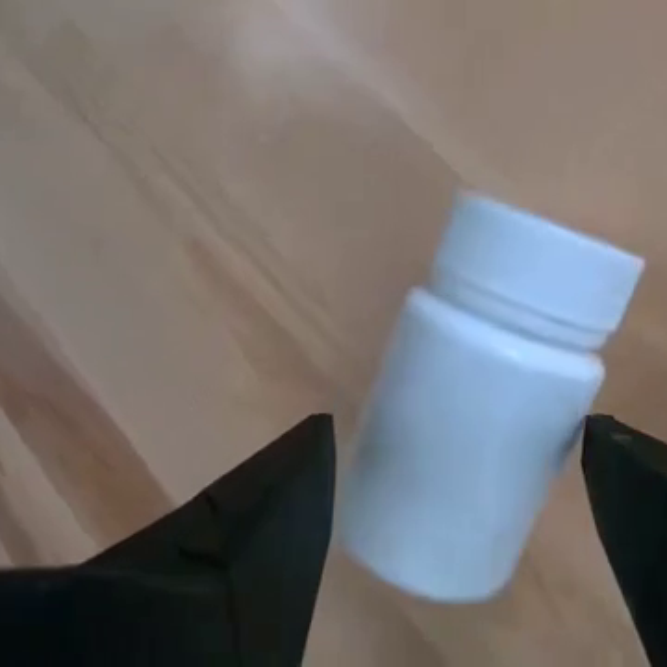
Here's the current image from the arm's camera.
**Question:** If you resized a life-size image of the white pill bottle at (493, 371) to match the actual dimensions of the white cap at (530, 271), would you be enlarging it?
**Answer:** no

**Question:** Suppose you trimmed away the right half of the picture. Would most of the white pill bottle at (493, 371) remain?
**Answer:** no

**Question:** Answer false or true: the white cap at (530, 271) would be the shorter one if set beside the white pill bottle at (493, 371).
**Answer:** true

